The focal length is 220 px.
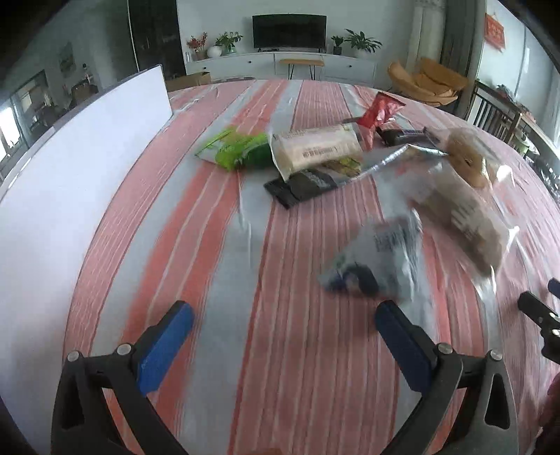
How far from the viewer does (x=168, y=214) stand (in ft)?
0.51

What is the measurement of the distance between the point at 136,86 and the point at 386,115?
0.32m

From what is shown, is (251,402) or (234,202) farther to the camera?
(234,202)

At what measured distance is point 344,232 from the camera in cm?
14.3

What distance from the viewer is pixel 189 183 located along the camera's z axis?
0.18 metres

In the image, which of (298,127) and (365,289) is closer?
(365,289)

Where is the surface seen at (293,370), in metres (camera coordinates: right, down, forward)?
(0.005, 0.065, 0.094)

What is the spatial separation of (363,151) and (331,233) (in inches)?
4.14

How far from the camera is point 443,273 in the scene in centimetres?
12.3

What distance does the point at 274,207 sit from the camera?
157 millimetres

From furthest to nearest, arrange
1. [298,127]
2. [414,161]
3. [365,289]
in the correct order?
1. [298,127]
2. [414,161]
3. [365,289]

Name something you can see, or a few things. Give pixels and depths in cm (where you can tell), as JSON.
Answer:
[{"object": "silver-blue pouch", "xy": [378, 259], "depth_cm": 10.1}, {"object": "red bag", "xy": [380, 110], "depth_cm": 19.8}, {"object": "beige wrapped pack", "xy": [315, 147], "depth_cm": 16.7}, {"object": "black packet", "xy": [301, 186], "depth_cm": 15.9}, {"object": "green bag", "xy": [238, 151], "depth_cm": 18.4}, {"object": "white board", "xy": [81, 182]}]

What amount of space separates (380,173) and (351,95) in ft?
0.90

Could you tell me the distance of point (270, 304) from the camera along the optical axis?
115mm

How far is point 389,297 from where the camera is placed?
0.11 meters

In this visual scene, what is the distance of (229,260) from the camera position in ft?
0.43

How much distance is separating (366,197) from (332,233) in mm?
51

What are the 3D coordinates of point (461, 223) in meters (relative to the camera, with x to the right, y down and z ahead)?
(0.145, -0.014, 0.131)
